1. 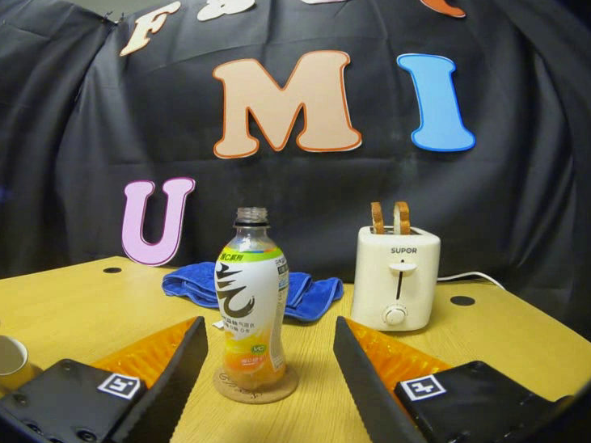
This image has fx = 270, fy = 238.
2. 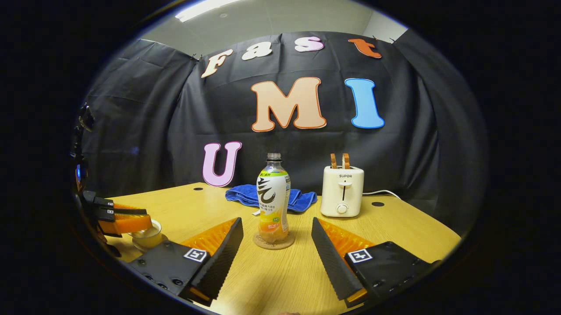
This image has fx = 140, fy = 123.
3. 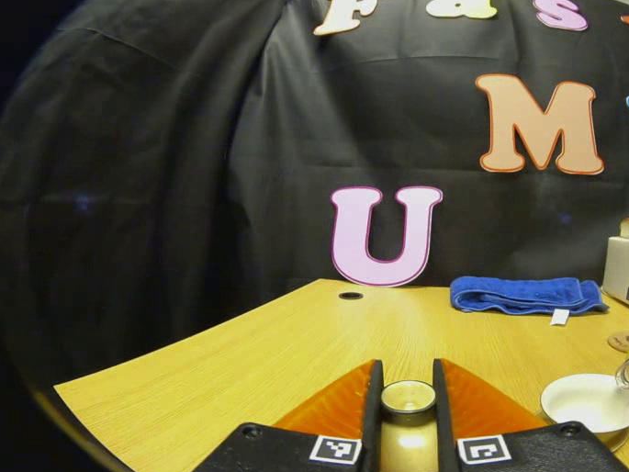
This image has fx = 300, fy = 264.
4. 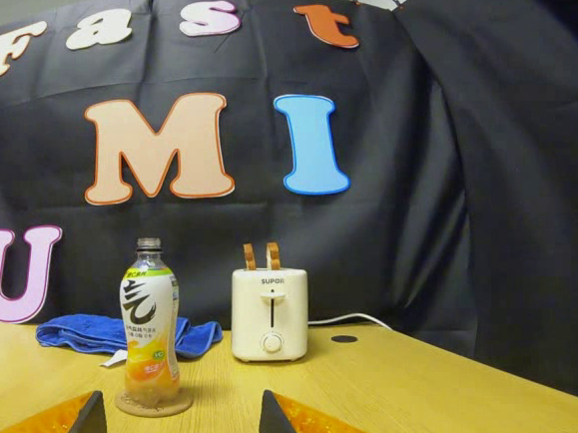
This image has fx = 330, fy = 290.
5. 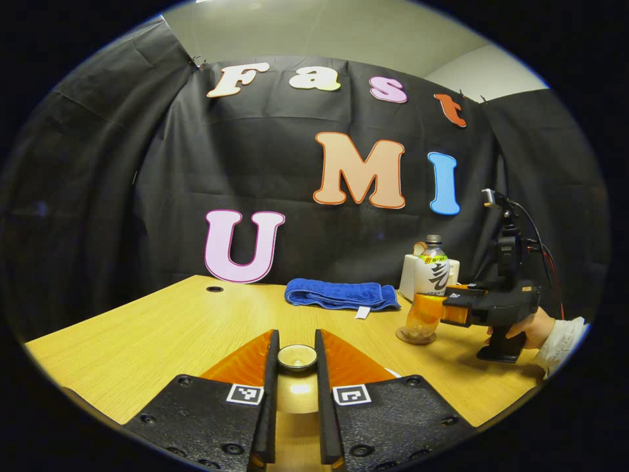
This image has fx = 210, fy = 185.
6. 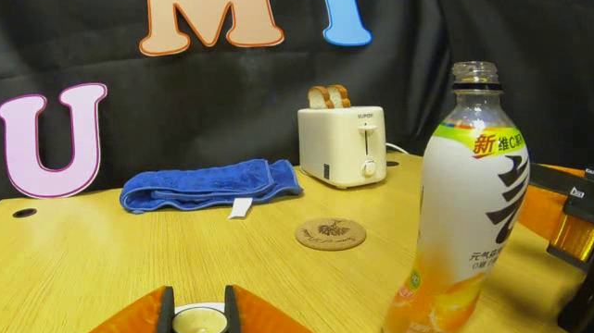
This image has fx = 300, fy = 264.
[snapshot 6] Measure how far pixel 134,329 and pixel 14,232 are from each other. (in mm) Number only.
452
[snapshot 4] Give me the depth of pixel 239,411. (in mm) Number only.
291
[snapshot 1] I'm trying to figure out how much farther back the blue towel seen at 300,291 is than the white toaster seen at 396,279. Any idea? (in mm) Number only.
141
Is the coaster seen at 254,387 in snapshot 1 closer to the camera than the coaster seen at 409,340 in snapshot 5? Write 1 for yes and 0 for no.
1
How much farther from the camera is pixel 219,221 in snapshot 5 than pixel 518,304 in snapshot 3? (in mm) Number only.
316
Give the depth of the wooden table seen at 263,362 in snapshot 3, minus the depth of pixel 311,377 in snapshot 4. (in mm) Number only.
-78
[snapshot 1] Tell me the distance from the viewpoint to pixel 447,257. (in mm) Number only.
559
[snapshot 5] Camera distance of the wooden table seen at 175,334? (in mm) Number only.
272
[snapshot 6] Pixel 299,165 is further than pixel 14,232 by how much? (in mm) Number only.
494
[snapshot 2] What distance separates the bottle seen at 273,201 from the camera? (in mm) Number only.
238
